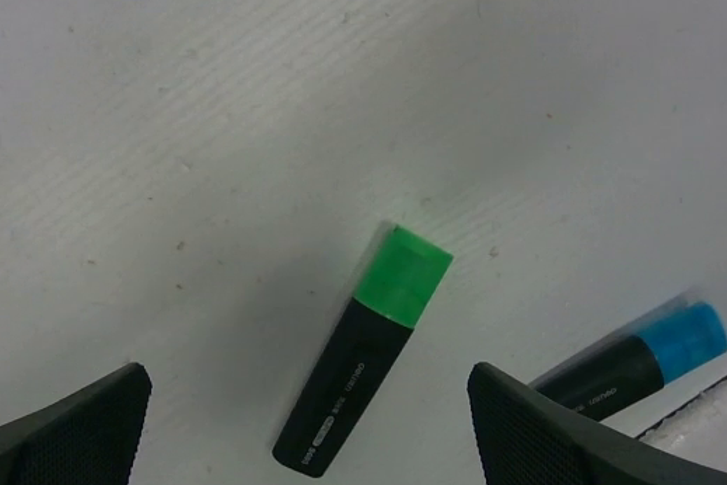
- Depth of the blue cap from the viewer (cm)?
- ~22.4 centimeters
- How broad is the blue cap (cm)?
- ~3.2 centimeters
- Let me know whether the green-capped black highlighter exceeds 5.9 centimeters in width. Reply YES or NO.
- NO
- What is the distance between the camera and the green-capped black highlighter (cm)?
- ~20.1 centimeters
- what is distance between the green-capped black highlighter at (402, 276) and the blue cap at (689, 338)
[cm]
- ~12.7 centimeters
